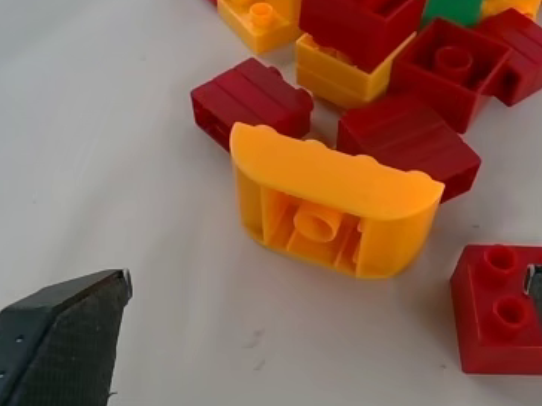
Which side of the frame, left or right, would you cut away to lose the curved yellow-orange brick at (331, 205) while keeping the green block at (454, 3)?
left
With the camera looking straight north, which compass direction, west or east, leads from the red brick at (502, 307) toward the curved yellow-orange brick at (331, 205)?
west
